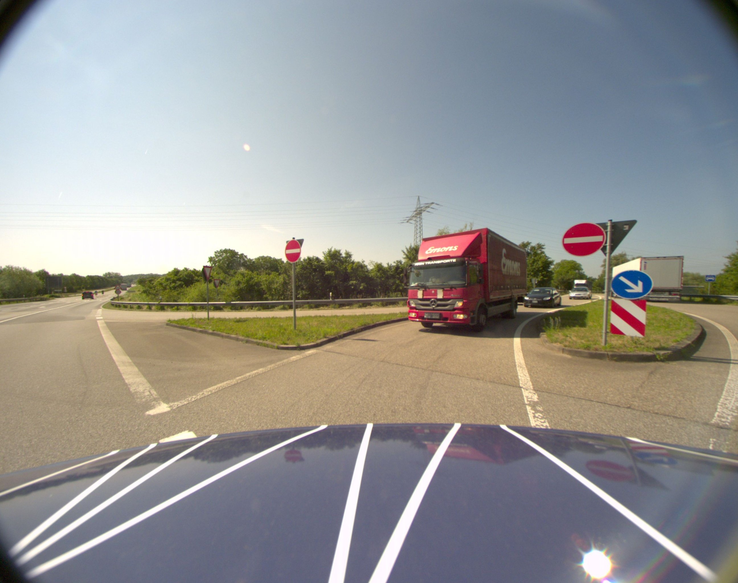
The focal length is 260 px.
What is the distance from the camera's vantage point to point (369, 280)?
2905cm

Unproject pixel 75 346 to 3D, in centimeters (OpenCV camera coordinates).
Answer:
(-929, 164, 816)

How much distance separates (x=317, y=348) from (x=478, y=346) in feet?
14.9

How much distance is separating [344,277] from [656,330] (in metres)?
25.1

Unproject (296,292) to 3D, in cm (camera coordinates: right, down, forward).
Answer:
(-763, -15, 2671)

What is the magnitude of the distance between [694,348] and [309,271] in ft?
86.6

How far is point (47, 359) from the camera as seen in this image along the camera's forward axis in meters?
6.59

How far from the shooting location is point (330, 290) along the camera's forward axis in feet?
97.1

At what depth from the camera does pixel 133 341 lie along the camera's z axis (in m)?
8.84

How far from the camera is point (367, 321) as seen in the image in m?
11.9

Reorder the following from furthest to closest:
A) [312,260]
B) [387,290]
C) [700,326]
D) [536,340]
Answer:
[387,290] → [312,260] → [700,326] → [536,340]

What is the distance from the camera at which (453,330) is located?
33.5 ft

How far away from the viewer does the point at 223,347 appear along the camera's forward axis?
7.71m

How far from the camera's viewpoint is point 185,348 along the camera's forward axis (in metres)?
7.73

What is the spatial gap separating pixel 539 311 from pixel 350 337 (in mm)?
14018

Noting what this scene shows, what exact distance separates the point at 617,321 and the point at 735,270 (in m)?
37.0

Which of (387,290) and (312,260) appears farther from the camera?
(387,290)

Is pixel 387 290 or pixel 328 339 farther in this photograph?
pixel 387 290

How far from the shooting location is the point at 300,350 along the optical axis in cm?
672

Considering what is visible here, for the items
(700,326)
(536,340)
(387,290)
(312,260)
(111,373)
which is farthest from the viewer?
(387,290)

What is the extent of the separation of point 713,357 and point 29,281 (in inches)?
3707

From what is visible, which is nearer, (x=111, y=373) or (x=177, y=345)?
(x=111, y=373)

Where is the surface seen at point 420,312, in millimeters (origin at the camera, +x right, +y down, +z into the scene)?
(1783, 639, 9186)
